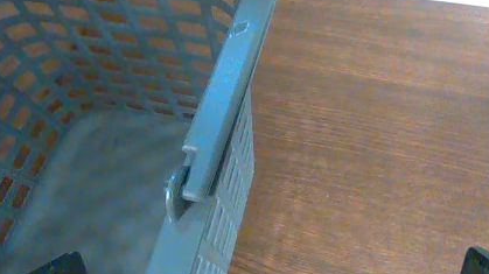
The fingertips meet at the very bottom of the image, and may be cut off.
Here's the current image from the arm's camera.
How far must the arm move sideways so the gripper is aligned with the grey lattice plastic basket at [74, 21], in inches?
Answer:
In the left-right direction, the grey lattice plastic basket at [74, 21] is displaced from the claw by 7.1 inches to the left.
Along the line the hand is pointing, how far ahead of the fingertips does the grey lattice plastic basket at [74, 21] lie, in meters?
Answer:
For the fingertips to be even with the grey lattice plastic basket at [74, 21], the arm must advance 0.276 meters.
